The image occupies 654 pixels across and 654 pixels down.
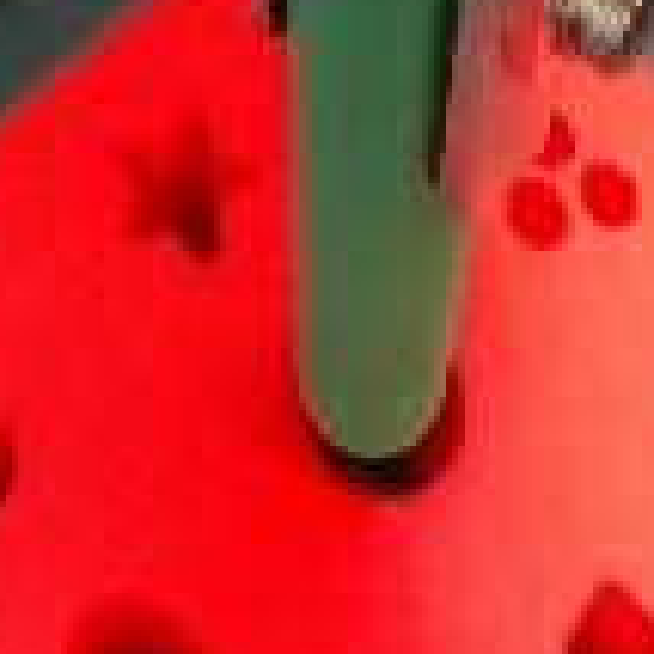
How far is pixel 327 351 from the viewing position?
0.579 ft

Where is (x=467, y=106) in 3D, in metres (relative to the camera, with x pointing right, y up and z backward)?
(0.018, 0.022, -0.124)

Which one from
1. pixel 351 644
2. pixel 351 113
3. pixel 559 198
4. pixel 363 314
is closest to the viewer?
pixel 351 113

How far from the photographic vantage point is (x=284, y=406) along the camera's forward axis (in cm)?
21.0

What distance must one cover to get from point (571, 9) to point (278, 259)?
0.123 m

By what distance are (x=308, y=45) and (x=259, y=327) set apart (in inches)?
3.54

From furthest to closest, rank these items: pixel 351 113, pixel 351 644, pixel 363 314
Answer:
pixel 351 644 → pixel 363 314 → pixel 351 113

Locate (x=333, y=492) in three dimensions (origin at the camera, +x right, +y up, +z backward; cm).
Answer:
(0.1, -2.6, -20.3)

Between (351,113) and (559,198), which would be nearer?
(351,113)

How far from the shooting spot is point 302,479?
204 mm

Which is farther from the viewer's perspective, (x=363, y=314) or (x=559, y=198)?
(x=559, y=198)

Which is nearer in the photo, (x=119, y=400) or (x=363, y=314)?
(x=363, y=314)

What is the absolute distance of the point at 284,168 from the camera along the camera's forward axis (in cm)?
23.7

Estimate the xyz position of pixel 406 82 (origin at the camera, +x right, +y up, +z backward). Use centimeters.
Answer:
(1.1, 2.5, -13.0)

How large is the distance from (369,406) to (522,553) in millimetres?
44

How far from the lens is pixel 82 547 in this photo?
0.638 ft

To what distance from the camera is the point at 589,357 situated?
220 millimetres

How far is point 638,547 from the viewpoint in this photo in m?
0.202

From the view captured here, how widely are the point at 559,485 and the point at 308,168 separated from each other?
0.294ft

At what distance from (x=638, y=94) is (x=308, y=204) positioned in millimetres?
135

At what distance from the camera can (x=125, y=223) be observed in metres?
0.230

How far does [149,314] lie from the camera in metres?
0.217

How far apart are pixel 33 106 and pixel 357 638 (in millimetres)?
128
